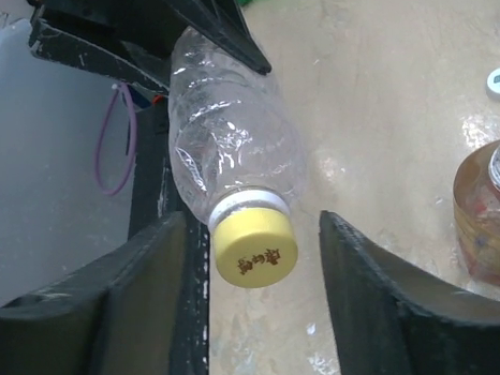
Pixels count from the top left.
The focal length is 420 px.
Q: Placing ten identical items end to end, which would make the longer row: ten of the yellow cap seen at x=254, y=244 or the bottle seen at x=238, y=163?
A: the bottle
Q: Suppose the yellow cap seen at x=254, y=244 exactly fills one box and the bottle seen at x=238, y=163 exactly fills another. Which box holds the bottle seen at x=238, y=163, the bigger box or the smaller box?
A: the bigger box
